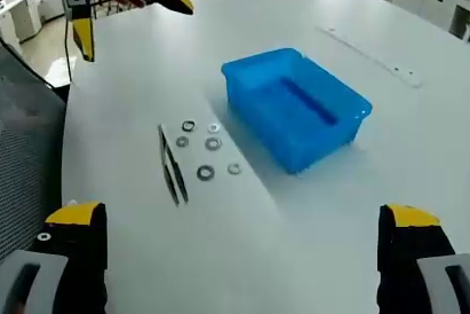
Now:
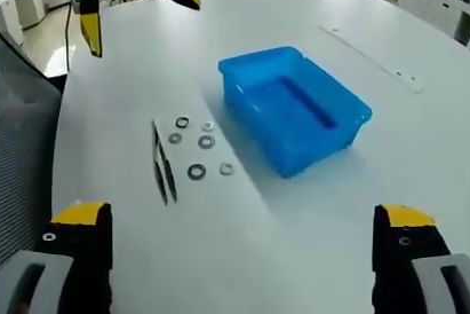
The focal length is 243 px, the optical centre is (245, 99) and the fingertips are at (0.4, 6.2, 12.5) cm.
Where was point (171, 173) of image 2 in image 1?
[180, 175]
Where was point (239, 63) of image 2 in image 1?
[241, 66]
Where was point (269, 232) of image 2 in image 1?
[274, 229]
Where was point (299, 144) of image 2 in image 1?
[303, 142]
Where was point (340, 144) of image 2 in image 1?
[342, 140]
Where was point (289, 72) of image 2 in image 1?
[290, 73]
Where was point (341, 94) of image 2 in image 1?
[341, 91]
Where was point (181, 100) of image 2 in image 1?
[186, 104]
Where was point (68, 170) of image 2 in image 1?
[76, 178]
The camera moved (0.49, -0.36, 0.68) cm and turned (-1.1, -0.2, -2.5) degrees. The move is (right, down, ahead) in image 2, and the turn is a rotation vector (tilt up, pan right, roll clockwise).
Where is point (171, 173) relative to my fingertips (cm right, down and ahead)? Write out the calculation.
Match in image 1: (180, 175)
Lens distortion: small
Without the rotation = (180, 175) rotated by (1.1, 0.2, 2.5) degrees = (178, 167)
Parallax in x = 178 - 171 = 7 px, too small to triangulate
Depth by eye ≈ 23.8 cm
Right of the camera ≈ -7.8 cm
Down from the camera ≈ 7.8 cm
From the fingertips = (right, down, depth) - fingertips = (-7.8, 7.8, 23.8) - (0.4, 6.2, 12.5) = (-8.2, 1.6, 11.3) cm
If I closed now, would that point be between the fingertips? no
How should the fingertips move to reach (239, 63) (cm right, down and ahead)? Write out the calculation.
Match in image 1: (241, 66)
Lens distortion: small
Without the rotation = (241, 66) rotated by (1.1, 0.2, 2.5) degrees = (243, 61)
Parallax in x = 243 - 239 = 4 px, too small to triangulate
Depth by eye ≈ 32.2 cm
Right of the camera = (x - centre x) * depth / focal length = (239 - 245) * 32.2 / 243 = -0.8 cm
Down from the camera = (y - centre y) * depth / focal length = (63 - 99) * 32.2 / 243 = -4.8 cm
From the fingertips = (right, down, depth) - fingertips = (-0.8, -4.8, 32.2) - (0.4, 6.2, 12.5) = (-1.2, -11.0, 19.7) cm
If I closed now, would that point be between the fingertips? no
